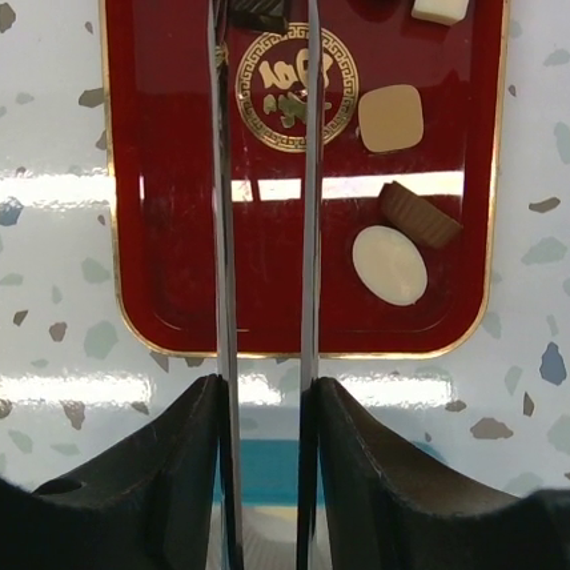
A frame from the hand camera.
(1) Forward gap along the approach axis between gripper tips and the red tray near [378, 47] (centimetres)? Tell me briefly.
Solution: Around 16.1 cm to go.
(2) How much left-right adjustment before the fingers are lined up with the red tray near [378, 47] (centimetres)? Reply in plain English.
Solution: 4.8 cm right to line up with the red tray near [378, 47].
